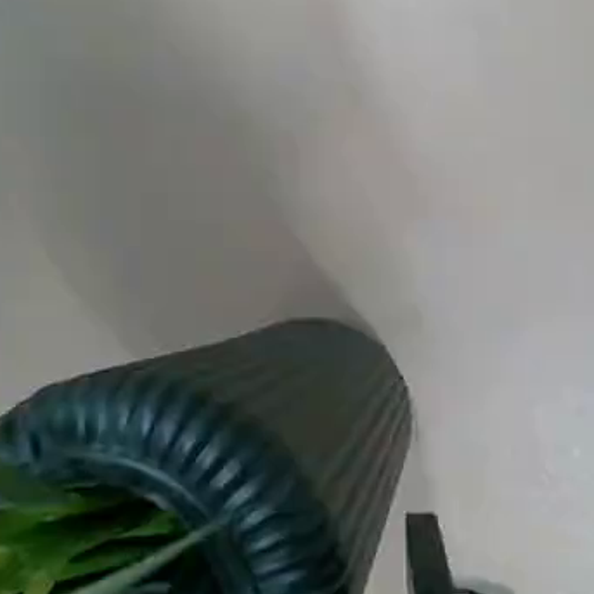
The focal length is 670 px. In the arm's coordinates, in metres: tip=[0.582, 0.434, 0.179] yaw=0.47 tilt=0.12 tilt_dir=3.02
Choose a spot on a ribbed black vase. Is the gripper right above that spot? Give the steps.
Ribbed black vase: pixel (271, 432)
Spot straight below the gripper: (327, 540)
Offset right in the image ≈ -0.007 m
Offset up in the image ≈ 0.030 m
Image right, in the arm's axes = (cos(yaw), sin(yaw)) = (cos(0.47), sin(0.47)) = (0.892, 0.453)
Image up, in the arm's axes = (-sin(yaw), cos(yaw)) = (-0.453, 0.892)
Move = offset right × image right + offset up × image up = -0.007 × (0.892, 0.453) + 0.030 × (-0.453, 0.892) = (-0.020, 0.024) m
Target = tip + move = (0.582, 0.434) + (-0.020, 0.024) = (0.562, 0.458) m
Distance to move = √((-0.020)² + 0.024²) = 0.031 m
Lined up (within 0.02 m)? 0.031 ≥ 0.02, so no
